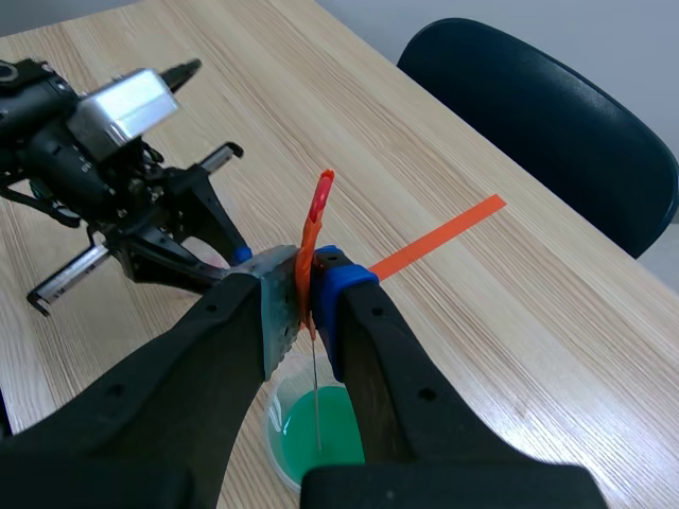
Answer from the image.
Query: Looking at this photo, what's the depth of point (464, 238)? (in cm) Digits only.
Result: 46.9
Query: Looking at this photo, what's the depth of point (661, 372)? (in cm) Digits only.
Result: 39.3
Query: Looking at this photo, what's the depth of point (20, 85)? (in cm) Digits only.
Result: 24.0
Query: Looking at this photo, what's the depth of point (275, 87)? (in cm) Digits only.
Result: 60.0
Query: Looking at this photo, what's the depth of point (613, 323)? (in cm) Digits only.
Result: 41.8
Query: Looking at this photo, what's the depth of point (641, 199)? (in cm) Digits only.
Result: 46.9
